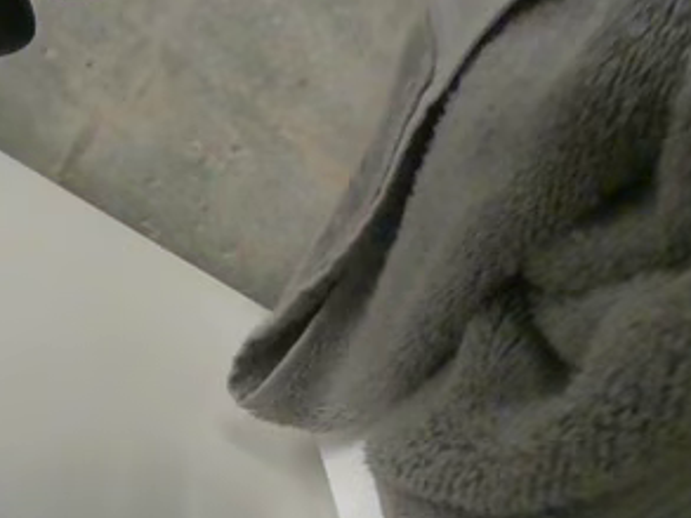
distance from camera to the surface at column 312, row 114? approx. 50.5 centimetres
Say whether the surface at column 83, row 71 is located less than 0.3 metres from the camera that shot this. no
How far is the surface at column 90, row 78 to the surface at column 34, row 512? approx. 30.5 centimetres
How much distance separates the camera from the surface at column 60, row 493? approx. 23.7 centimetres
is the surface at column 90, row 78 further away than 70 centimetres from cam no
